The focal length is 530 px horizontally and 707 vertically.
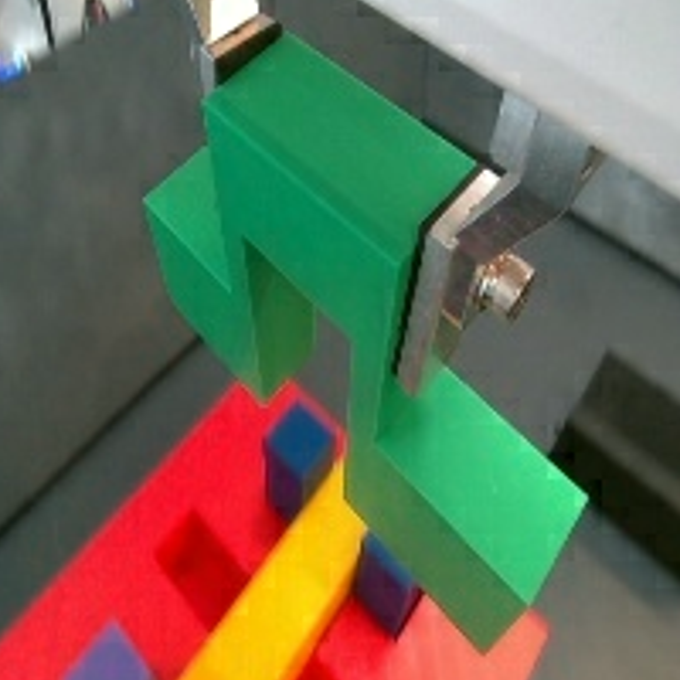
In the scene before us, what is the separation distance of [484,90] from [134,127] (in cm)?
39.5

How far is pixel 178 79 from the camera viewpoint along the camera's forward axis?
1.497ft

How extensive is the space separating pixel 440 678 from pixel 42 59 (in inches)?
16.37

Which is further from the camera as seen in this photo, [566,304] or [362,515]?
[566,304]

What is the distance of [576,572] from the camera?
387 mm

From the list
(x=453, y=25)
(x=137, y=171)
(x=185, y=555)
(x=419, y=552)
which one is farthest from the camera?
(x=137, y=171)

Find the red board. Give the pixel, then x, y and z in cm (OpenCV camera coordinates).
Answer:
(107, 603), at (-13.6, 11.6, 29.5)

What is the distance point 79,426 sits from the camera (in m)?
0.397

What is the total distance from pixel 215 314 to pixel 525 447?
114 mm

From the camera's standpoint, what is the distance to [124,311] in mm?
422

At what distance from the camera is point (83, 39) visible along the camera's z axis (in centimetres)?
40.5

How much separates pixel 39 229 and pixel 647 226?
0.557 metres

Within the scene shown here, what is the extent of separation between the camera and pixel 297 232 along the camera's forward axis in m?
0.132

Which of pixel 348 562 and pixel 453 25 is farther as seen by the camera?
pixel 348 562

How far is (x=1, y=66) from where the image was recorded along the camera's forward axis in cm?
57.1

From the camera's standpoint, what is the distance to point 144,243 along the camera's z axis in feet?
1.425

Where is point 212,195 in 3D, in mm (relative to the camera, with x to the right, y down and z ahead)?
(-49, -42, 204)

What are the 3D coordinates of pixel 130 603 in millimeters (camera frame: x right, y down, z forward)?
(-122, 116, 296)
